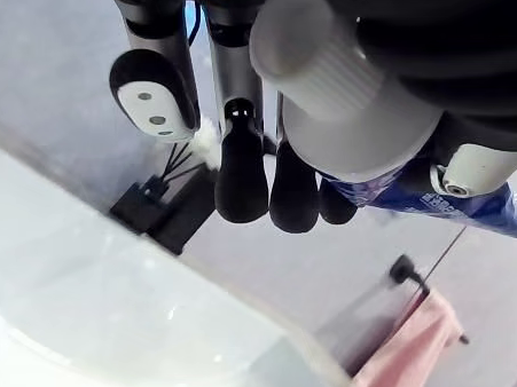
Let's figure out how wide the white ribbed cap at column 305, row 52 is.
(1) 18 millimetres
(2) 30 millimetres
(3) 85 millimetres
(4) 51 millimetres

1

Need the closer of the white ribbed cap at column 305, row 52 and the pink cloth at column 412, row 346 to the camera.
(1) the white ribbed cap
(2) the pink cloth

1

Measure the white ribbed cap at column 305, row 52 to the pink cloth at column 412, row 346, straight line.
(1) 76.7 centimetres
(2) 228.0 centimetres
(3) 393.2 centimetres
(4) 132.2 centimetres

1

